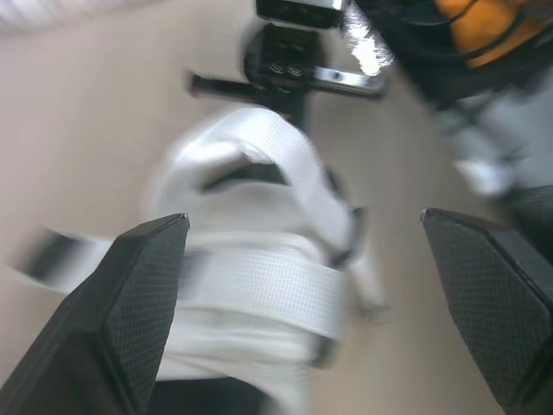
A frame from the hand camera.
please estimate depth for the point at (539, 299)
Reply in plain English.

Roughly 2.3 inches from the viewpoint.

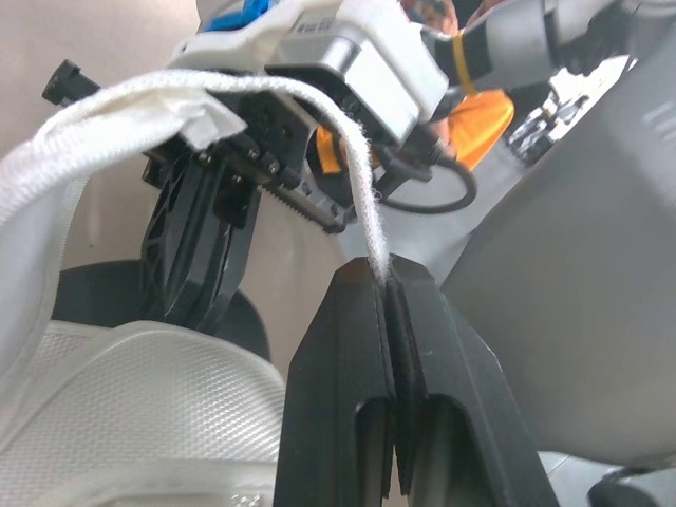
please estimate depth for the white strap seen at (359, 161)
Reply in plain English.

Roughly 3.4 inches from the viewpoint.

